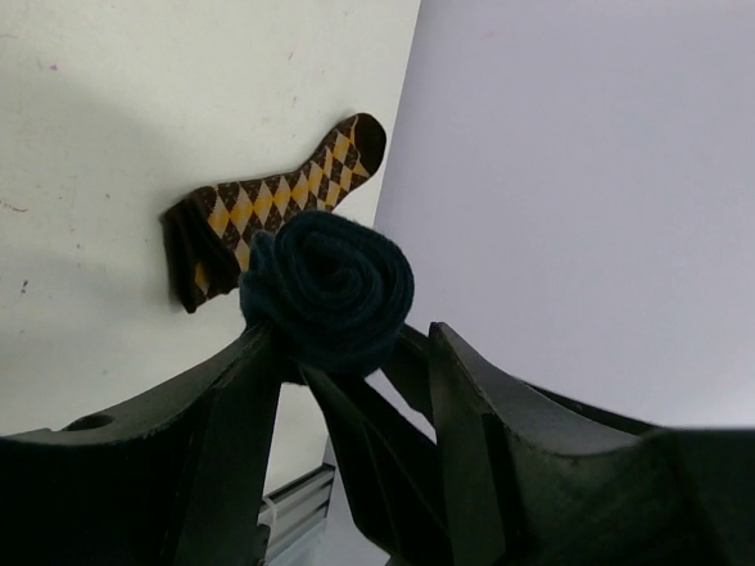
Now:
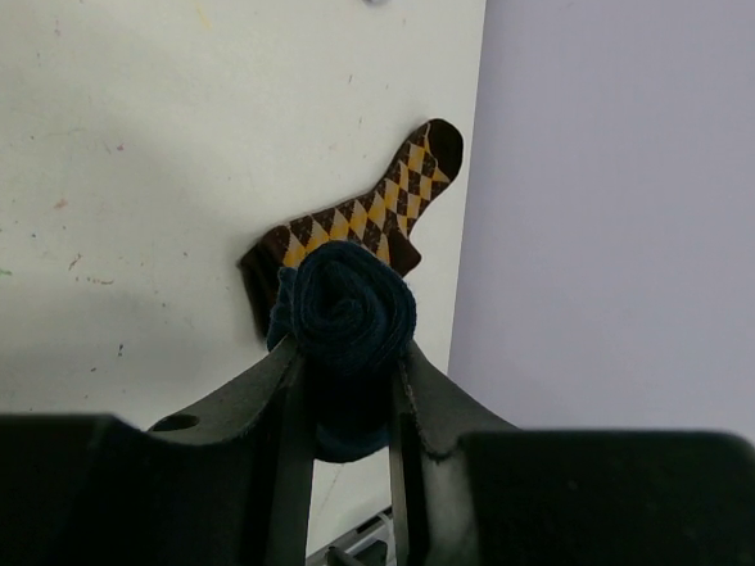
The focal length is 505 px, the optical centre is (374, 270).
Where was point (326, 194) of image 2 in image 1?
[254, 164]
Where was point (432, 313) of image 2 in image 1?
hidden
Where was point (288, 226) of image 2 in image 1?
[215, 188]
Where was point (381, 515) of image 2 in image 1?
on the gripper
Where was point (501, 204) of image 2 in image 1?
[411, 207]
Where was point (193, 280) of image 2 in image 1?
[112, 225]
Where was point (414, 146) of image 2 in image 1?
[340, 136]
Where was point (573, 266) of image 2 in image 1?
[470, 272]
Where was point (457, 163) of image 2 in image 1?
[378, 160]
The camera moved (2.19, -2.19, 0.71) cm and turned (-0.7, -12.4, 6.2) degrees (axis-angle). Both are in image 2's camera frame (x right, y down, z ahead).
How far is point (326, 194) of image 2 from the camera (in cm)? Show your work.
Match in image 1: (254, 164)
Lens distortion: small
Corrected for the turn = (254, 164) rotated by (0.7, 12.4, -6.2) degrees = (354, 168)
Disparity in x = 354 − 326 = 28 px
Pixels from centre = 354 − 374 = -20 px
Depth = (focal length × move right − pixels from centre × move ahead) ÷ disparity = (505 × 2.19 − (-20) × 0.71) ÷ 28 = (1105.95 − (-14.2)) ÷ 28 = 1120.15 ÷ 28 = 40.0 cm
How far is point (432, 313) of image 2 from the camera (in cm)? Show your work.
Match in image 1: hidden, so can't triangulate
Depth by eye ≈ 59.8 cm
